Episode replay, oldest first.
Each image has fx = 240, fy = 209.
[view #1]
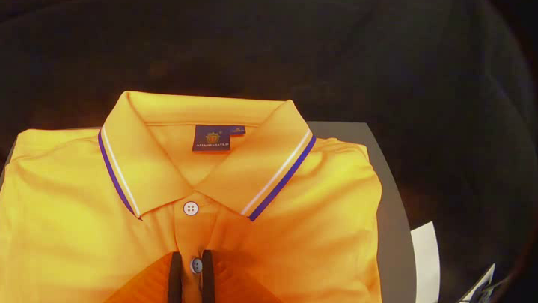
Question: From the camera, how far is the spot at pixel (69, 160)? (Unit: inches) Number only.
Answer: 6.3

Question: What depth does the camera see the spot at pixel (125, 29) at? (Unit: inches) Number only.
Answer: 15.1

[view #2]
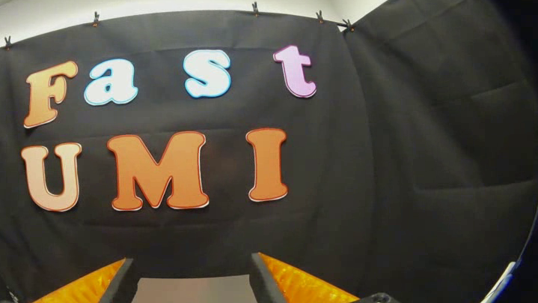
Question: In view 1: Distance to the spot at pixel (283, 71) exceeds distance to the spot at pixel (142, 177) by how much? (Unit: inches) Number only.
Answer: 18.1

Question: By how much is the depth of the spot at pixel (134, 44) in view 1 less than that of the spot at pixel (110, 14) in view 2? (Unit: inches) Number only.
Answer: 20.6

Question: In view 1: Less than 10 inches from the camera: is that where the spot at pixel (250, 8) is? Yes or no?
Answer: No.

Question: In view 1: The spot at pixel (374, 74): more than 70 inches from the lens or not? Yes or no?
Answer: No.

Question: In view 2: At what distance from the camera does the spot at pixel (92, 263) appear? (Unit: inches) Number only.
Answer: 27.7

